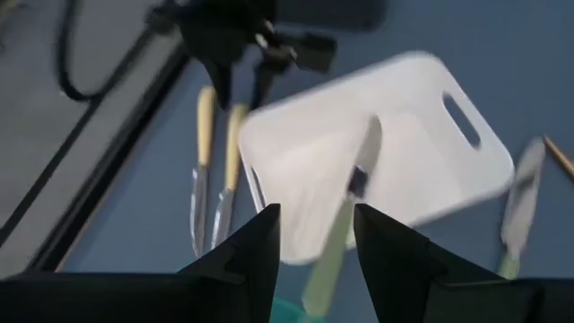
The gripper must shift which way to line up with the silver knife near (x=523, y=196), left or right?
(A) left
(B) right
B
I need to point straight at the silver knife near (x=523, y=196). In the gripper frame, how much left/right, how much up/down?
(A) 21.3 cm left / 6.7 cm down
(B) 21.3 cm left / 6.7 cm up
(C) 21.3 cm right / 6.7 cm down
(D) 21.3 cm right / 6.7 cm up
C
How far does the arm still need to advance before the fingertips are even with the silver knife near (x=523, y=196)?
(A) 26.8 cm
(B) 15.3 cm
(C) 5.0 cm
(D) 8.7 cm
B
